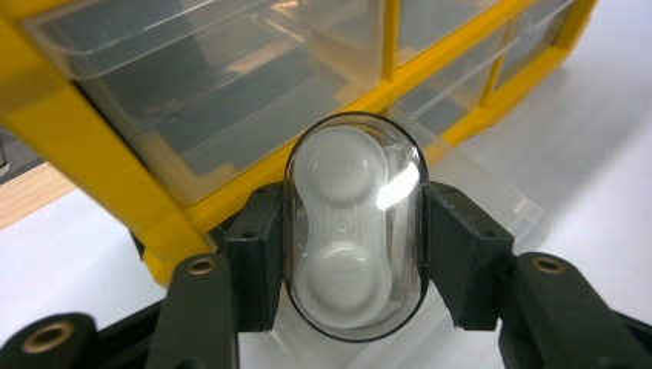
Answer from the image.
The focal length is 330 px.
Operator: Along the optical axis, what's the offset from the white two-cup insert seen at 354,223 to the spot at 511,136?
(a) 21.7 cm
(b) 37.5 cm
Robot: (a)
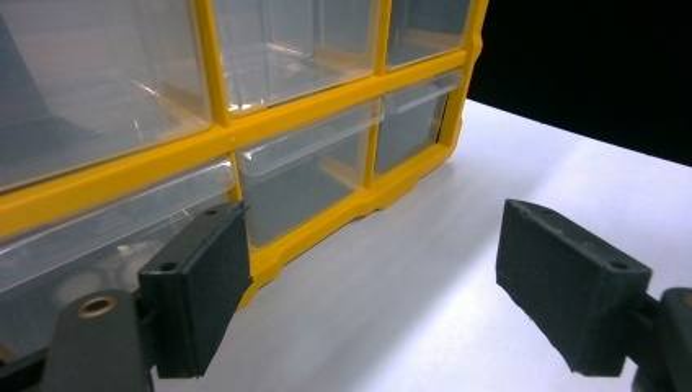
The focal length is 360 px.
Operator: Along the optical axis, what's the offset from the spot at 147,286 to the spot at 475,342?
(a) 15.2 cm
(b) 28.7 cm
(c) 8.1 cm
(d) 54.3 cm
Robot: (a)
